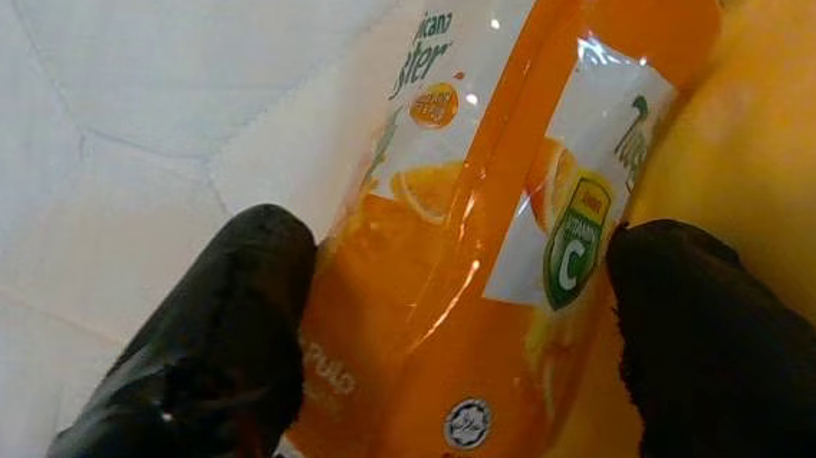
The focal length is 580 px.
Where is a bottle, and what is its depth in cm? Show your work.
Location: (571, 20)
Endpoints: (383, 125), (618, 220)
Size in the image = sqrt((618 - 383)^2 + (220 - 125)^2) = 253 px
True size ≈ 4.1 cm
Distance from the camera = focal length * true size / size in the image = 580 * 4.1 / 253 = 9.4 cm
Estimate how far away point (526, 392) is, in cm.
8.7
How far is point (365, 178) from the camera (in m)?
0.096
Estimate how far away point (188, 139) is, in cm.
14.3
